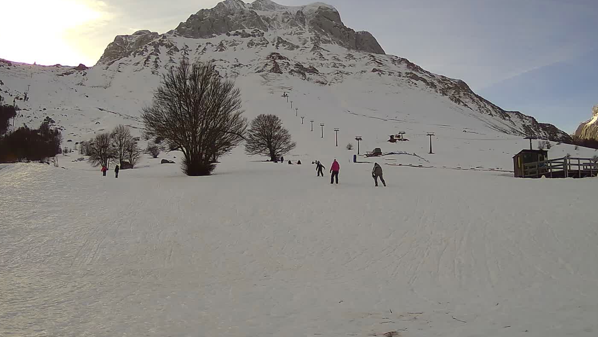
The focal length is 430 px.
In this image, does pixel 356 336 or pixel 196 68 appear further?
pixel 196 68

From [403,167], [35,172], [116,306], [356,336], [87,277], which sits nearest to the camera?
[356,336]

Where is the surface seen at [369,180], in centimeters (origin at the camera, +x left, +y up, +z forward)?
(-574, -98, 3404)

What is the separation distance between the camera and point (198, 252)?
1647cm

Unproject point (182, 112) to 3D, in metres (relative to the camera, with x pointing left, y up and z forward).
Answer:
(10.18, 4.91, 38.33)

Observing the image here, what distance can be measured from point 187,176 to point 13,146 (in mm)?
40997

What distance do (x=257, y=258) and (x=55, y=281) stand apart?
634 cm

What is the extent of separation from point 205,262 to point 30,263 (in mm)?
5637

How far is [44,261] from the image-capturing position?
1491 cm

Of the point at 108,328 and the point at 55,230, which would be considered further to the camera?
the point at 55,230

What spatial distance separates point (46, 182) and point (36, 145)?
51.3 meters

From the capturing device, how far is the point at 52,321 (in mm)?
9619

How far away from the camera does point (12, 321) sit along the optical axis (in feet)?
31.2

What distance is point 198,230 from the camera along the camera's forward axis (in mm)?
19392

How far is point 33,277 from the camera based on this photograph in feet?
43.6

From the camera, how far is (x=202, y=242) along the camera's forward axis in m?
17.8

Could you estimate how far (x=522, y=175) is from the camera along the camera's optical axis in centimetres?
3874

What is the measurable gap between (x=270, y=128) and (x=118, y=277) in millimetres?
51785

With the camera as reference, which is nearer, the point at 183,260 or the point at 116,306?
the point at 116,306

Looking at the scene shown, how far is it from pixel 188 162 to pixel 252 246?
2329 centimetres

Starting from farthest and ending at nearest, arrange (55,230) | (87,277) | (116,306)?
1. (55,230)
2. (87,277)
3. (116,306)

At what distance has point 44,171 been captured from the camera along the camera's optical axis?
33.1 meters

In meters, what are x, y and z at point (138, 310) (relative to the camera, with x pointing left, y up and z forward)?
(3.88, -3.45, 10.47)
